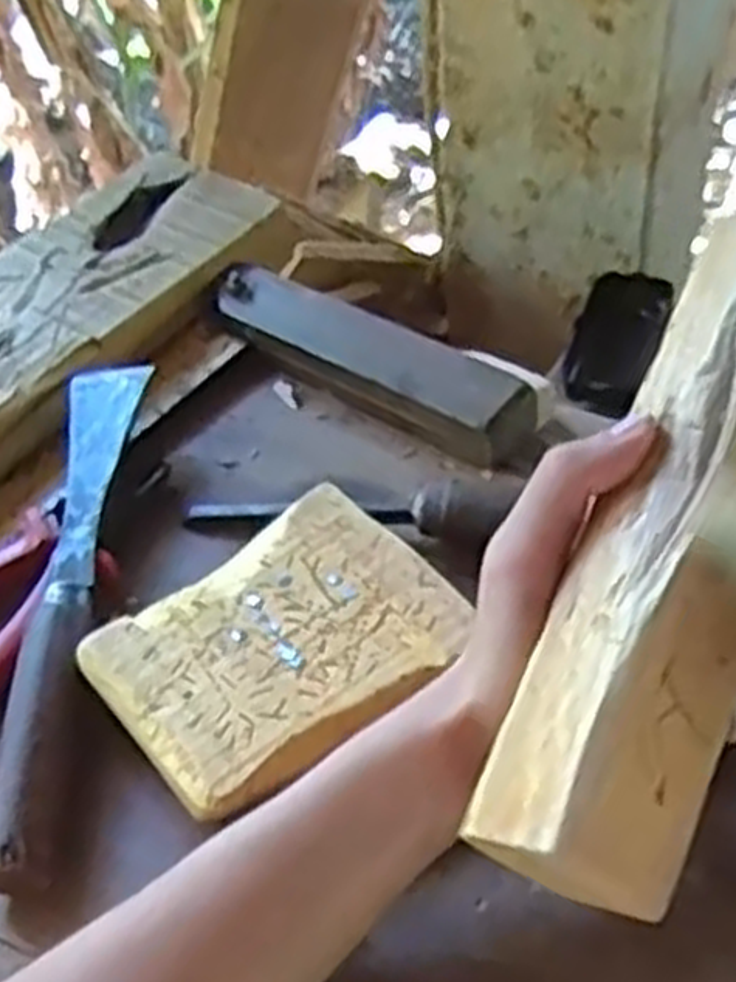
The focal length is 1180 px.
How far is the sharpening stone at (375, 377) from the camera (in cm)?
58.7
